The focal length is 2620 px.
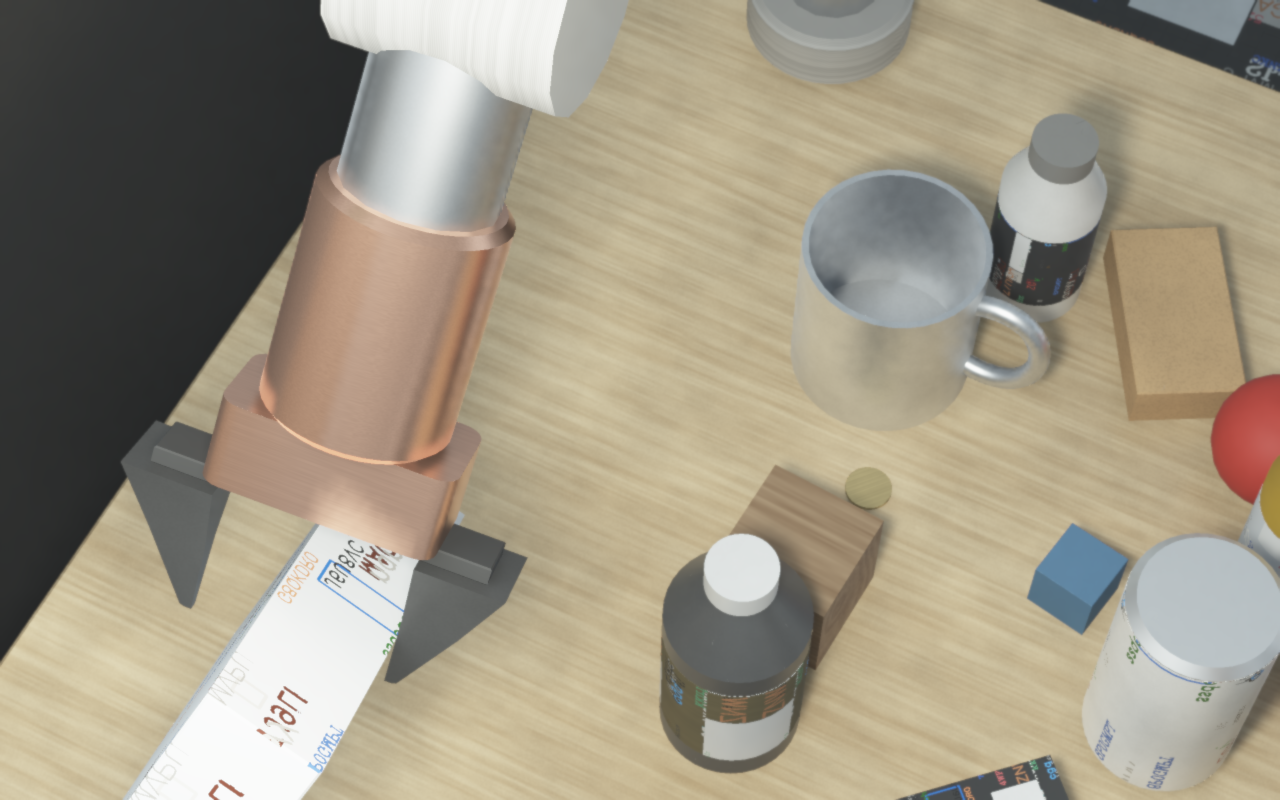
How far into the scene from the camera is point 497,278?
769 millimetres

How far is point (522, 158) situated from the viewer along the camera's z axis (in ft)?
4.287

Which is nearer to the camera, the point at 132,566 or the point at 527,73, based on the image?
the point at 527,73

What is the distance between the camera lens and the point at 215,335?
1.591 metres

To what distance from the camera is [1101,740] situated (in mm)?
1126

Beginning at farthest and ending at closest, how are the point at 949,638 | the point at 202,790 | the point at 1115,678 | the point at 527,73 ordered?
the point at 949,638, the point at 1115,678, the point at 202,790, the point at 527,73

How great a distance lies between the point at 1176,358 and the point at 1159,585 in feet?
0.645

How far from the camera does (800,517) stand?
114.3 cm

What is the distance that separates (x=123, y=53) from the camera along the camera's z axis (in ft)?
4.372

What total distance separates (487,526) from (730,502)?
0.368 feet

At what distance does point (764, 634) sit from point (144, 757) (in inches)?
11.31

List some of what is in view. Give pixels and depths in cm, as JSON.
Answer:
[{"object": "bottle", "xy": [734, 656], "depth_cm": 105.3}, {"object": "box", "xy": [286, 677], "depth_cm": 77.5}]

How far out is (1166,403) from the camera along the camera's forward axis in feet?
3.997

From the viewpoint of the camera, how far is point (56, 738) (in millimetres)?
1146

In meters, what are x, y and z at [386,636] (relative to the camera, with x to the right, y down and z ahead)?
(-0.079, 0.074, 0.821)

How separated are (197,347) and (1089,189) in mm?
611

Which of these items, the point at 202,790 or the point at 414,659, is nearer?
the point at 202,790

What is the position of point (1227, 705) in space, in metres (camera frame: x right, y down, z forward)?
(0.237, 0.123, 1.058)
